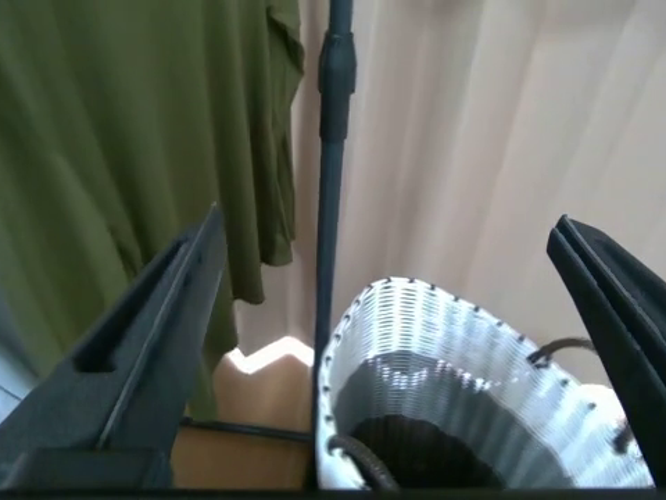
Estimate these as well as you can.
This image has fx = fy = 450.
### The spot at pixel (x=276, y=365) — depth?
The scene depth at the spot at pixel (x=276, y=365) is 43.0 in.

### Camera-to-spot at pixel (x=565, y=395) range?
From where the picture was taken, the spot at pixel (x=565, y=395) is about 23.3 in away.

### closest to cam between the spot at pixel (x=249, y=479) and the spot at pixel (x=656, y=253)?
Weighing the spot at pixel (x=249, y=479) against the spot at pixel (x=656, y=253) for camera distance, the nearer is the spot at pixel (x=656, y=253).

### Give the depth of the spot at pixel (x=239, y=452) relative to the camera.
Relative to the camera, the spot at pixel (x=239, y=452) sits at a depth of 37.4 in.

### Tell me the distance between the spot at pixel (x=276, y=365) and the spot at pixel (x=239, y=452).
The distance from the spot at pixel (x=276, y=365) to the spot at pixel (x=239, y=452) is 8.3 in.

